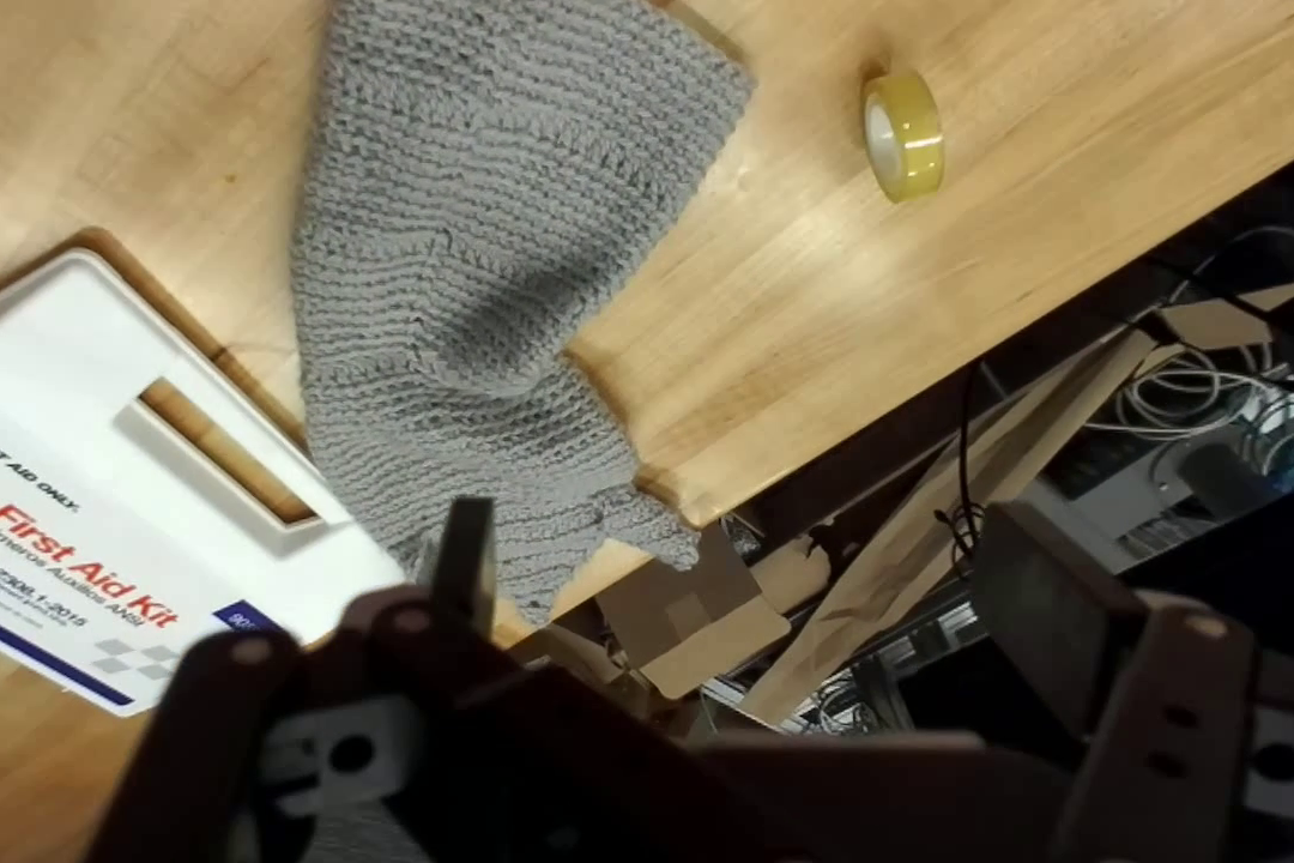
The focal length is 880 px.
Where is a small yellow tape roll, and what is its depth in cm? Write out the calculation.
Location: (905, 136)
Edges: (893, 71), (913, 199)
Apparent size = √((913 - 893)² + (199 - 71)²) = 130 px
Actual size ≈ 4.5 cm
Distance = focal length · actual size / apparent size = 880 · 4.5 / 130 = 30.5 cm
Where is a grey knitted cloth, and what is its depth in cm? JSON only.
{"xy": [477, 241], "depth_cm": 34.6}
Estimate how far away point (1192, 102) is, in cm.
35.2
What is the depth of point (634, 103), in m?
0.313
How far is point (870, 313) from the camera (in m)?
0.402
